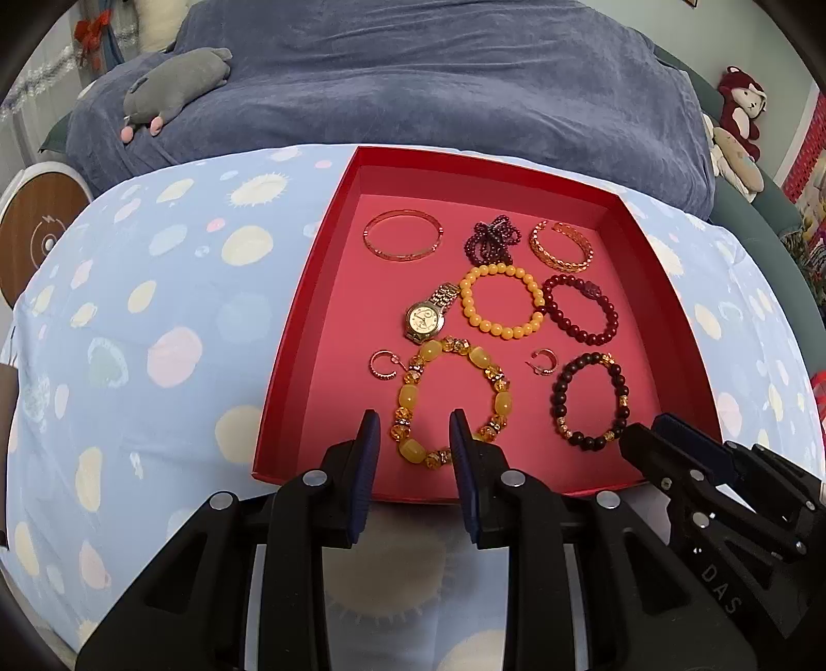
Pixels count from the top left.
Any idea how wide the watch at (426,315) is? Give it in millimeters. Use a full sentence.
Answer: To grasp the watch at (426,315), the gripper must open about 20 millimeters.
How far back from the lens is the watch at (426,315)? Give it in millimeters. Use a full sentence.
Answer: The camera sees the watch at (426,315) at a depth of 189 millimeters.
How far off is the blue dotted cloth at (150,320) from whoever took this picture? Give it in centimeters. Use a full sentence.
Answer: The blue dotted cloth at (150,320) sits 18.0 centimeters from the camera.
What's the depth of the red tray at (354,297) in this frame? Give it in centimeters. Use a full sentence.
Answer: The z-distance from the camera to the red tray at (354,297) is 20.1 centimeters.
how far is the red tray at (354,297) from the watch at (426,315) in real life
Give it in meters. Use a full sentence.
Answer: Taking depth into account, the watch at (426,315) and the red tray at (354,297) are 0.049 meters apart.
